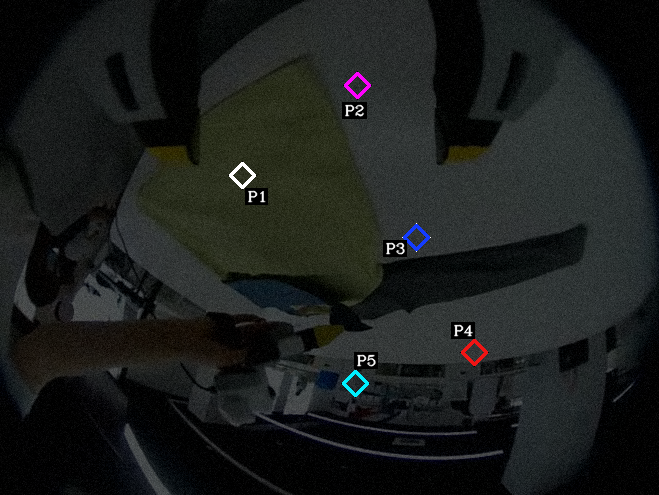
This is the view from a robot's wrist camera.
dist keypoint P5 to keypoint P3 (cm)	260.7
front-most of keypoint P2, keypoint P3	keypoint P2
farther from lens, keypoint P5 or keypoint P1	keypoint P5
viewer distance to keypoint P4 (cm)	59.9
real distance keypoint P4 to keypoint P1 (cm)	89.0
